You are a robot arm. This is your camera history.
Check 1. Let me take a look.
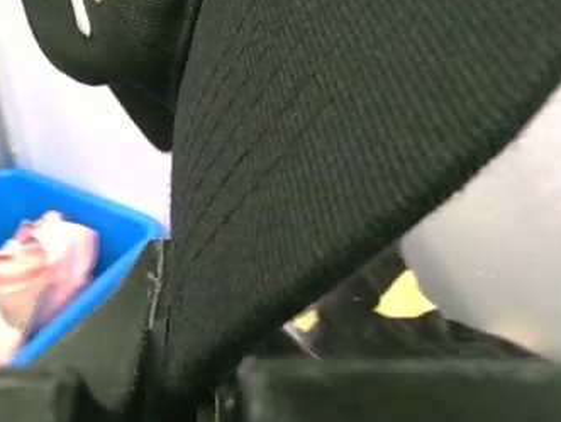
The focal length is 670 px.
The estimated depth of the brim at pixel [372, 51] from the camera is 73 millimeters.
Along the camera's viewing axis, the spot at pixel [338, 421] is 34 millimeters out.
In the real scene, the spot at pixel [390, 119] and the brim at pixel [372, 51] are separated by 9 millimeters, point to point.
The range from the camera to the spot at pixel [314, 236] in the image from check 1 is 73 millimeters.
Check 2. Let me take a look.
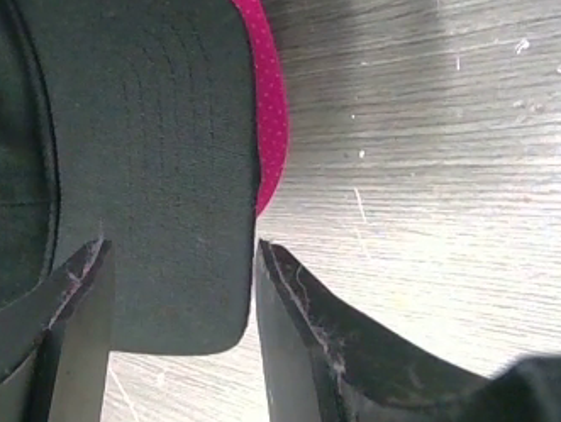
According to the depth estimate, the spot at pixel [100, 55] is 220 millimeters from the camera.
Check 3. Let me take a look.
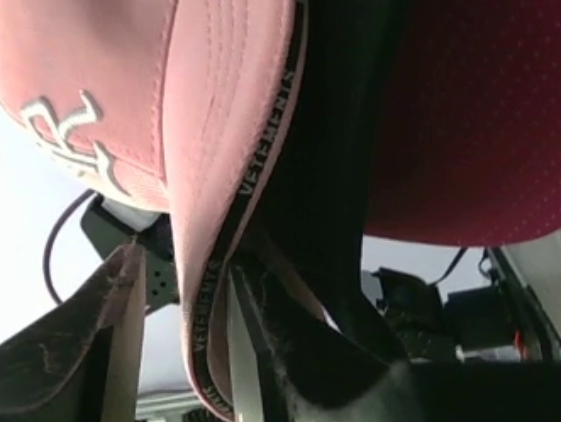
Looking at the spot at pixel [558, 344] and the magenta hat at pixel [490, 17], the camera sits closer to the magenta hat at pixel [490, 17].
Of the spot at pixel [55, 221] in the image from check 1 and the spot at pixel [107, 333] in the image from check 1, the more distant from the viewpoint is the spot at pixel [55, 221] in the image from check 1.
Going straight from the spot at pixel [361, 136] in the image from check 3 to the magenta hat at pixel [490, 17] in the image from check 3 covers 40 millimeters.
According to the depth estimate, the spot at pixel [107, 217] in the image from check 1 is 867 millimeters from the camera.
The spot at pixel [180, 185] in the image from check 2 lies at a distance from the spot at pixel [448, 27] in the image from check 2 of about 124 millimeters.
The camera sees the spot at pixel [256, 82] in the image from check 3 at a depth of 137 millimeters.
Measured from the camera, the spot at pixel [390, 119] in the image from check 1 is 69 millimeters away.
